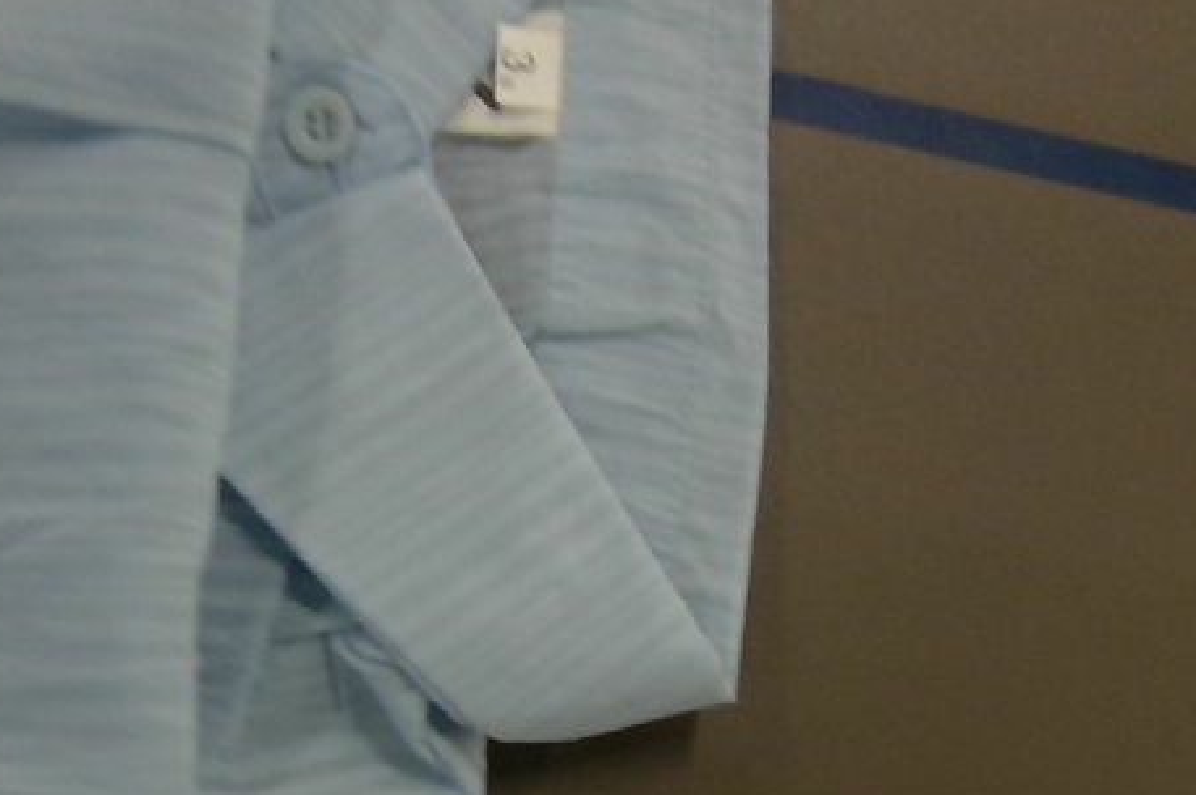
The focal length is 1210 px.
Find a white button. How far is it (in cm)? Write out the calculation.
Location: (317, 116)
Edges: (319, 87), (319, 163)
Size in the image = 163 − 87 = 76 px
Real size ≈ 1.3 cm
Distance = focal length × real size ÷ size in the image = 1210 × 1.3 ÷ 76 = 20.7 cm
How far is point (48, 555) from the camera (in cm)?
19.2
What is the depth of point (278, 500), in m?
0.20
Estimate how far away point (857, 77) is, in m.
0.23
